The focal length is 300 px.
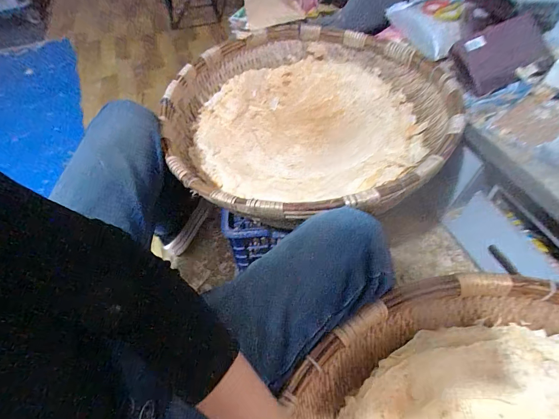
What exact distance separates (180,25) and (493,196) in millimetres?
2471

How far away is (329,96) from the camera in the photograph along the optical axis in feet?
3.009

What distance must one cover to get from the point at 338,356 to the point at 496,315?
0.914ft

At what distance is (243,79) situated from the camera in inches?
37.80

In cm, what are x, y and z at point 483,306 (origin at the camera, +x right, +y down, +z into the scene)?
(33.4, 15.9, 49.6)

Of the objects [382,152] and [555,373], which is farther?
[382,152]

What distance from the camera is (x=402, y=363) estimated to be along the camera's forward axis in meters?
0.446

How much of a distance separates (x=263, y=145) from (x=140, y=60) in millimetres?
1623

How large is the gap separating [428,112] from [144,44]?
1.960 meters

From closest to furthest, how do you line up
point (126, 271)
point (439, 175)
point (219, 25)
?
point (126, 271)
point (439, 175)
point (219, 25)

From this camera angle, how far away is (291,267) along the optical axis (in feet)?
1.389

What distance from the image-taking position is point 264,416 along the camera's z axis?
29.4 centimetres

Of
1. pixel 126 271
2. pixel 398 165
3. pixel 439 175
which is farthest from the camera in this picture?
pixel 439 175

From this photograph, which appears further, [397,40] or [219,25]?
[219,25]

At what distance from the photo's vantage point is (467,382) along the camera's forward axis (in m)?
0.436

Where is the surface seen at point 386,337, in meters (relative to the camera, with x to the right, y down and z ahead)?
(0.173, 0.208, 0.490)

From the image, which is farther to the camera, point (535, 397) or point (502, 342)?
point (502, 342)

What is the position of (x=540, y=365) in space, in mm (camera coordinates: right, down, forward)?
(378, 225, 439)

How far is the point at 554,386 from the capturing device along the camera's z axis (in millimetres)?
424

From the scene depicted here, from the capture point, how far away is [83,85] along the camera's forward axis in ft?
6.358

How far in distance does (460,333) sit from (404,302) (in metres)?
0.136

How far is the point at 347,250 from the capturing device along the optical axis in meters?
0.419

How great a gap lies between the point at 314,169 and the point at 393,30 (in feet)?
1.569
